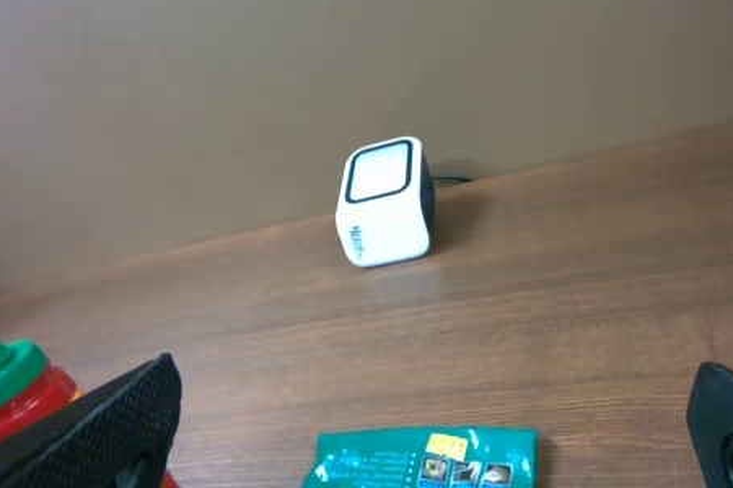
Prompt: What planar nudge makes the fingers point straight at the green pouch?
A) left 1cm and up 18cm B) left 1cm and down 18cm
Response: B

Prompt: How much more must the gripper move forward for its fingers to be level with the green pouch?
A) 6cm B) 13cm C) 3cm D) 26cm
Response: B

